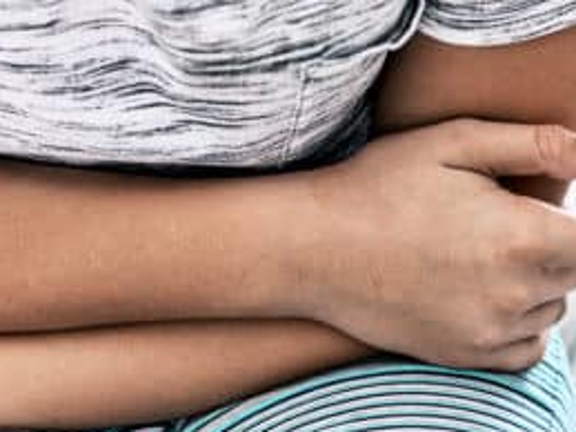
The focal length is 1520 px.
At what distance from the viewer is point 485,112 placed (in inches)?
28.2

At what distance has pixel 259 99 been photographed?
0.69 metres

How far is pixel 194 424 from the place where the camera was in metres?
0.76

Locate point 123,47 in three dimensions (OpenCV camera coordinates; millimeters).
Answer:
(-72, -73, 665)

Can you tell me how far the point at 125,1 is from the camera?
646 millimetres

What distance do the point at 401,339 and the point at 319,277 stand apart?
0.16 feet

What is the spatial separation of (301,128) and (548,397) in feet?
0.60

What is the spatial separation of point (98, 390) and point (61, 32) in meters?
0.18

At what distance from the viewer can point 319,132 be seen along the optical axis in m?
0.74

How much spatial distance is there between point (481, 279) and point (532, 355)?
6 centimetres

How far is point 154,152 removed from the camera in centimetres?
73

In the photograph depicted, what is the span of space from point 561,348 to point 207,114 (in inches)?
9.5

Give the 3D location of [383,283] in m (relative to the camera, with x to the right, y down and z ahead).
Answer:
(0.04, 0.03, 0.71)

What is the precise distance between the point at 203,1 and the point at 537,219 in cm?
18

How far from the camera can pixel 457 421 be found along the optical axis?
71 cm

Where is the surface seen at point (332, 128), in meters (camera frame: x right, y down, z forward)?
(0.02, -0.04, 0.75)

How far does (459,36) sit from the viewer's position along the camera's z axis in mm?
684

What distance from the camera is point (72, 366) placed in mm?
740
